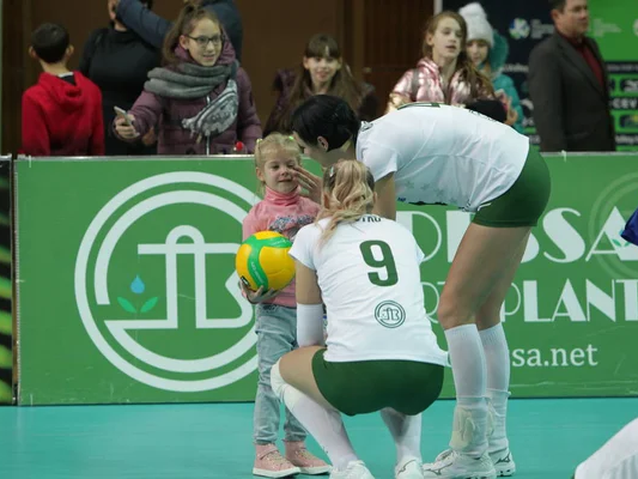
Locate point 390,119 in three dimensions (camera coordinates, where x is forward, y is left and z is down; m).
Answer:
(9.04, -0.27, -0.45)

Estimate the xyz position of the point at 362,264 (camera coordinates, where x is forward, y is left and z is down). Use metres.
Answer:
(8.53, -0.15, 0.09)

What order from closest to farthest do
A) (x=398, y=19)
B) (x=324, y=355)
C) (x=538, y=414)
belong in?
1. (x=324, y=355)
2. (x=538, y=414)
3. (x=398, y=19)

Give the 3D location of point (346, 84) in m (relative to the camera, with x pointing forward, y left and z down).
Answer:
(14.41, -0.16, -0.92)

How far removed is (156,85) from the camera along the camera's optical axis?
13663 millimetres

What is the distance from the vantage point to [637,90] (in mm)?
20078

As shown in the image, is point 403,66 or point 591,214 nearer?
point 591,214

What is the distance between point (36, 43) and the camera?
14.2m

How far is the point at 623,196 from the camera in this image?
13122 millimetres

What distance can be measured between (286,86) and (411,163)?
5953 millimetres

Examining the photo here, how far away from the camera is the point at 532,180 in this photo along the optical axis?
923cm

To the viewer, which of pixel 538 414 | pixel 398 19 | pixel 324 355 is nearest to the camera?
pixel 324 355

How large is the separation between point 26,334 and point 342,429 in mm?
4305

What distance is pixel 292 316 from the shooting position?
10.2 meters

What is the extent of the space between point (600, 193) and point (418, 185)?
401 cm

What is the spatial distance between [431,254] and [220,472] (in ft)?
10.8

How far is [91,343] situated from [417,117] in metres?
4.13

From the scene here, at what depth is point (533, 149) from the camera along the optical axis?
31.4 ft

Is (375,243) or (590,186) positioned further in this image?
(590,186)

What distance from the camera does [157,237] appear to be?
42.2 feet

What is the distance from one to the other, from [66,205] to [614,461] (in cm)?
752

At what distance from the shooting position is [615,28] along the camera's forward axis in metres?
20.1

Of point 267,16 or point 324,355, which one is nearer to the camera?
point 324,355
